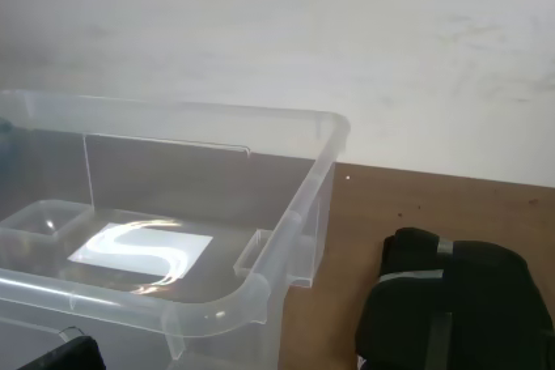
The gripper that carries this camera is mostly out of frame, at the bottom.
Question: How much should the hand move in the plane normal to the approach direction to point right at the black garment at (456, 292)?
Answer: right 0.106 meters / down 0.111 meters

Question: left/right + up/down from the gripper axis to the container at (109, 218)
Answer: left 0.223 meters / down 0.143 meters

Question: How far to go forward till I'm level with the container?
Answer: 0.354 meters

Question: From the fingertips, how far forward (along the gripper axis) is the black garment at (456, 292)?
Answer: 0.177 meters

